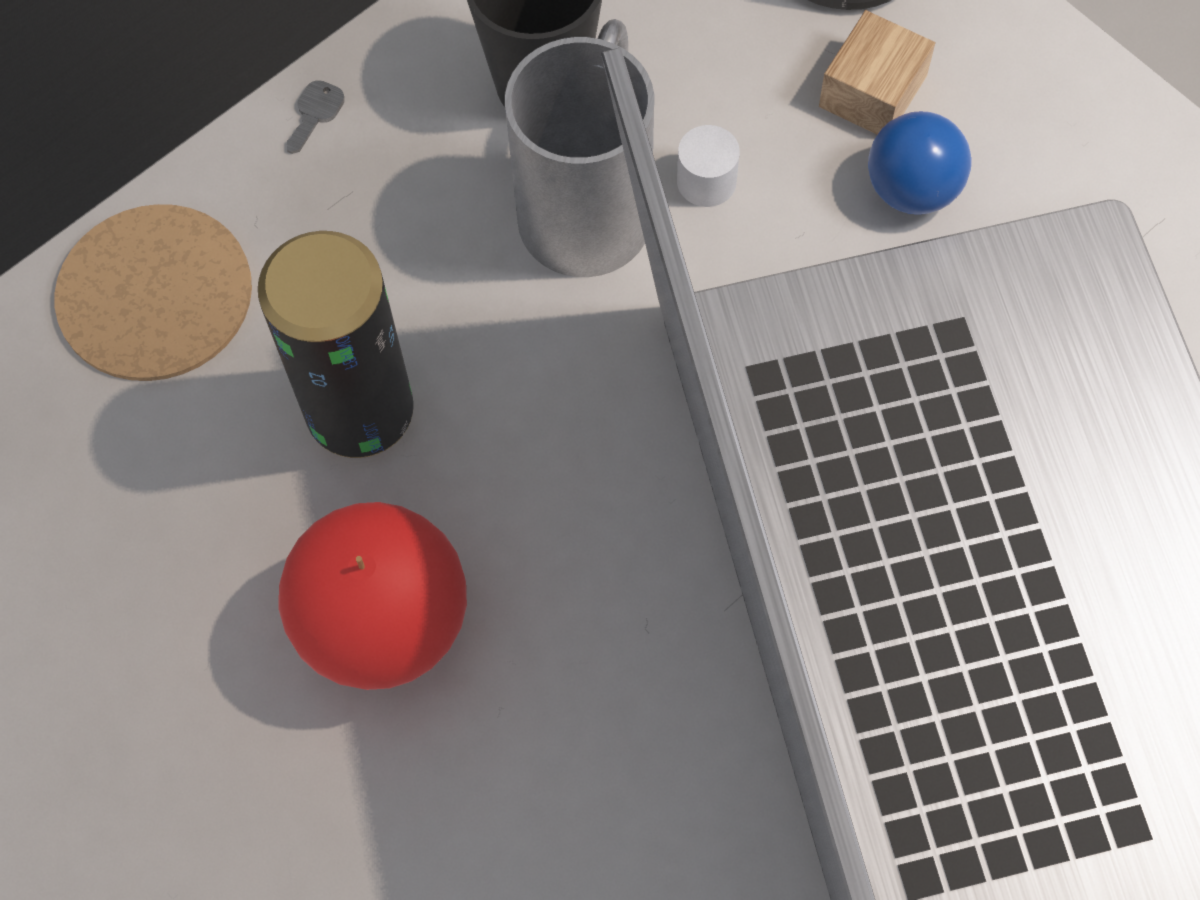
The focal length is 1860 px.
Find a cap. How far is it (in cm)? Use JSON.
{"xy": [707, 165], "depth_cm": 92.7}
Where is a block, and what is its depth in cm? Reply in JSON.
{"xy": [876, 73], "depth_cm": 94.4}
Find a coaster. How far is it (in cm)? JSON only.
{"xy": [153, 292], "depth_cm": 93.0}
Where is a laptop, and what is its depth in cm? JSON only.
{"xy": [961, 545], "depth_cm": 86.3}
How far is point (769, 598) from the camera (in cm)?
62.8
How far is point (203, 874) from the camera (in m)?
0.820
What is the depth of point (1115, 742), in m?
0.825
